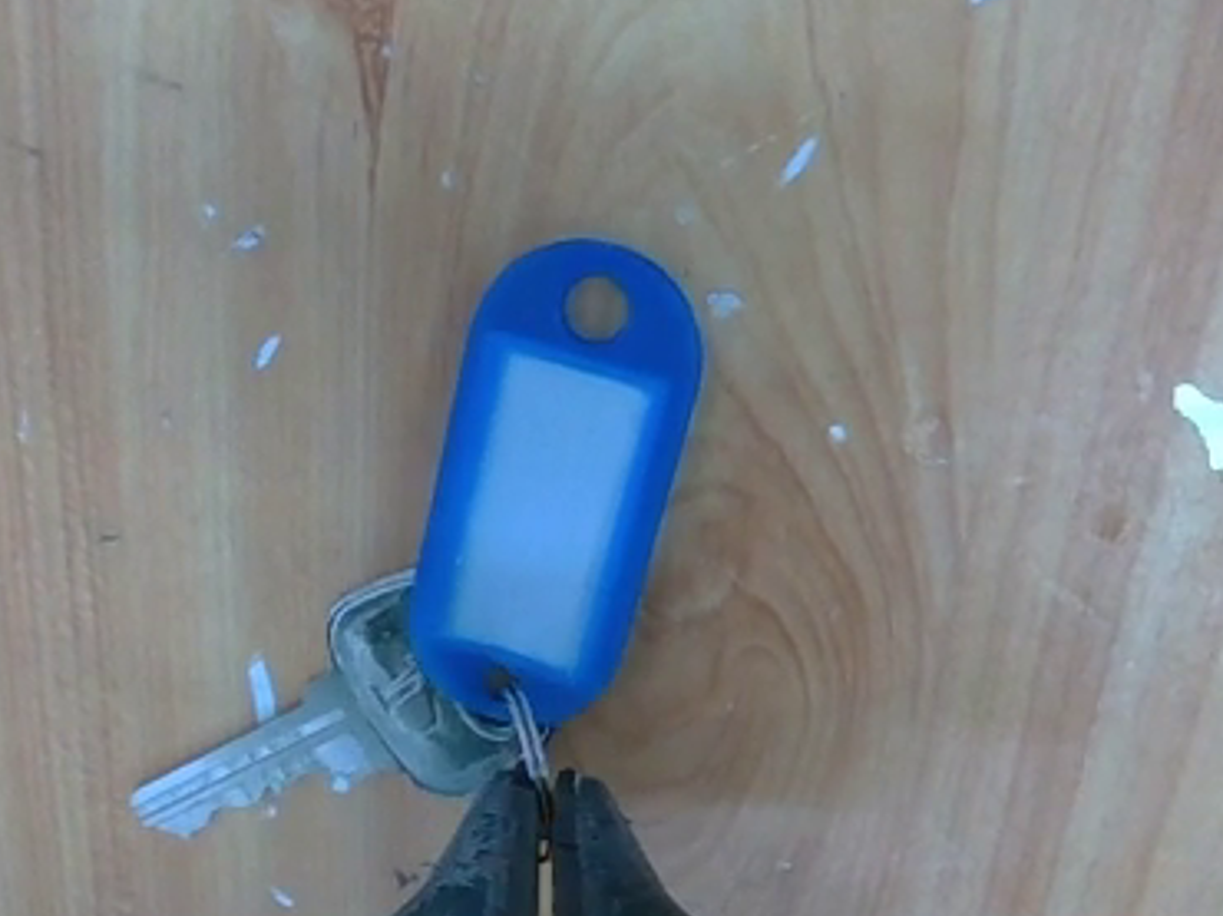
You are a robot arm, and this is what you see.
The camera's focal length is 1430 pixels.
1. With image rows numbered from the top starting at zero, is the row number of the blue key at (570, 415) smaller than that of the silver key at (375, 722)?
yes
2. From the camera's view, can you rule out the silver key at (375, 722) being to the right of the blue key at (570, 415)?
yes
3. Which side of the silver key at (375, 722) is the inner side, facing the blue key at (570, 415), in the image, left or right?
right
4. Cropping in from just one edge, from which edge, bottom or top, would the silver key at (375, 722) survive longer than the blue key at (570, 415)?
top
